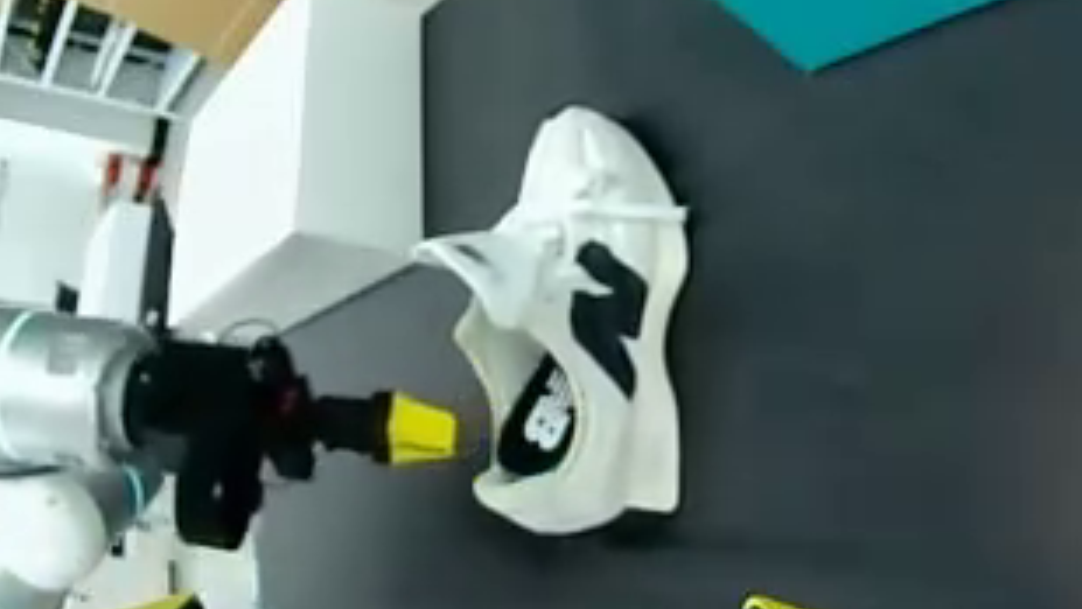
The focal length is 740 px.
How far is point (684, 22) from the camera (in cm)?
48.7
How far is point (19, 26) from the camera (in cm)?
381.4
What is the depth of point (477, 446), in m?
0.612
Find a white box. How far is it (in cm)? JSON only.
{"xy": [299, 190], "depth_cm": 62.8}
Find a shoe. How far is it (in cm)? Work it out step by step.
Position in the image: (579, 274)
Opposite edges: (463, 349), (677, 295)
Span in the image = √((677 - 463)² + (349 - 295)²) = 221 px
Physical span ≈ 14.0 cm
Distance from the camera = focal length × physical span / span in the image = 740 × 14.0 / 221 = 46.9 cm
